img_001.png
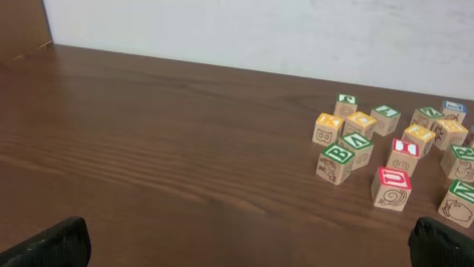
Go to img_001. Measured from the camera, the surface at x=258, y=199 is 340 millimeters away.
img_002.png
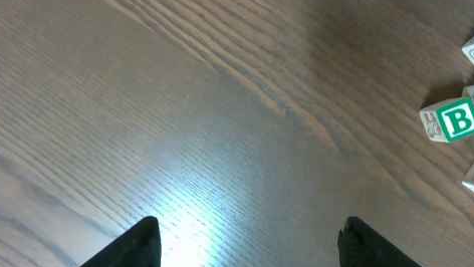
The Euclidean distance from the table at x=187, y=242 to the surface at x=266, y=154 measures 113 millimeters.
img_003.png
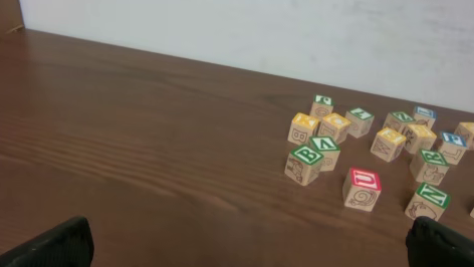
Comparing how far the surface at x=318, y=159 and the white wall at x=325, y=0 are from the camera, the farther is the white wall at x=325, y=0.
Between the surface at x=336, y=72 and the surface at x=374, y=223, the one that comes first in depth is the surface at x=374, y=223.
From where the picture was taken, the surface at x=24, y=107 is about 430 millimeters away.
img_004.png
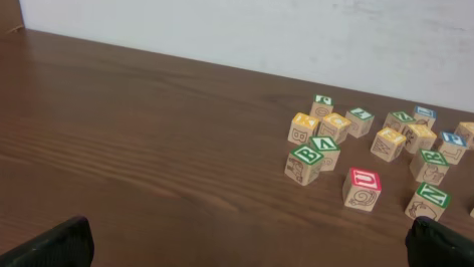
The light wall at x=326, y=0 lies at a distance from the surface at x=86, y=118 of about 414 millimeters.
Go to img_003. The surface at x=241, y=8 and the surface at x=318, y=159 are 333 millimeters apart.
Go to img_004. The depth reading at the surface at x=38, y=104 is 441 millimeters.
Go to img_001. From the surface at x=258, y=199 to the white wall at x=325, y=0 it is 372 millimeters.
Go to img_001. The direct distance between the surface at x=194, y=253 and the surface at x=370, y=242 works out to 160 millimeters.
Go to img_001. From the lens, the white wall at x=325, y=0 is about 533 millimeters away.
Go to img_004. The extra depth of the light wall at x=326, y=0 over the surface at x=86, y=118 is 108 millimeters.
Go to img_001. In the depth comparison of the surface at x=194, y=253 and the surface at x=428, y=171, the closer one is the surface at x=194, y=253.
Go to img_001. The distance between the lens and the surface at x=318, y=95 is 549 millimeters.
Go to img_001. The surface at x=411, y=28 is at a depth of 525 millimeters.
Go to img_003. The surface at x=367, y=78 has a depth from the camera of 589 millimeters.
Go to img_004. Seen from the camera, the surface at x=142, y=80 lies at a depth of 532 millimeters.
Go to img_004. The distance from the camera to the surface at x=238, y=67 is 624 millimeters.
